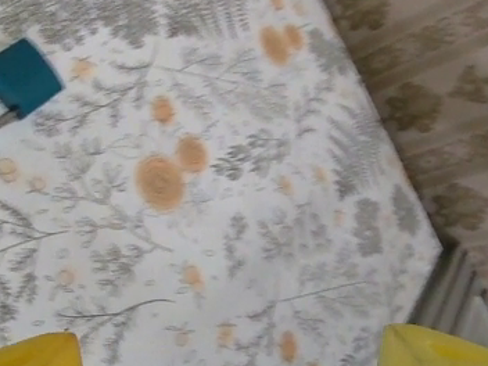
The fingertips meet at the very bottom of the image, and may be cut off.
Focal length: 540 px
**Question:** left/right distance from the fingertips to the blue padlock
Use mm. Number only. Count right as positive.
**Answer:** -115

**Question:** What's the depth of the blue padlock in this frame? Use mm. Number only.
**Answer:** 300

